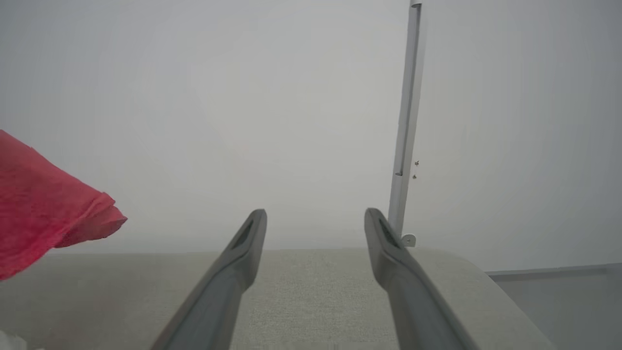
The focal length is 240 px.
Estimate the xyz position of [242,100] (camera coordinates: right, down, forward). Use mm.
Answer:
(-149, -160, 530)

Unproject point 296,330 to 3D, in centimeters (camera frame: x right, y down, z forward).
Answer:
(-1.7, 20.1, 30.8)

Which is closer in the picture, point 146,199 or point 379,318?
point 379,318

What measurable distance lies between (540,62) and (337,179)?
60.3 cm

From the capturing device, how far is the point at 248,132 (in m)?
0.551

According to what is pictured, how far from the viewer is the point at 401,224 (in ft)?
2.291

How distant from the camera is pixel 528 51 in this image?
0.584 metres

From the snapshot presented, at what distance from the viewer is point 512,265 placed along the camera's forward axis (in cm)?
78.9

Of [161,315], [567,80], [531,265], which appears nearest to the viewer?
[161,315]

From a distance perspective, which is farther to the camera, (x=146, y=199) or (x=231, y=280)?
(x=146, y=199)

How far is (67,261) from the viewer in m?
0.455

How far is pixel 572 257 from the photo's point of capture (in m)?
0.805

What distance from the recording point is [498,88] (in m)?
0.607

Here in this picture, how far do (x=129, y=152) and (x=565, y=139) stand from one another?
1156 millimetres

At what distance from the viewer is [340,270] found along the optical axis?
42.7 centimetres

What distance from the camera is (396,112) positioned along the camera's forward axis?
0.544 m

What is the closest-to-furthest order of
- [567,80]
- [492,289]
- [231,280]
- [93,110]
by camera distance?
[231,280], [492,289], [93,110], [567,80]

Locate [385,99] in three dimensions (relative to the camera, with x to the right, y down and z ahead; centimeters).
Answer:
(16.7, -16.5, 53.5)

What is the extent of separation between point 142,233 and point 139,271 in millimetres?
215

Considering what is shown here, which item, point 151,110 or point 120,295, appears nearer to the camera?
point 120,295

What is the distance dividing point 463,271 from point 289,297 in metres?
0.325

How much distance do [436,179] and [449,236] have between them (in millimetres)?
202

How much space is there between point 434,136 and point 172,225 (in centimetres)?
70.6
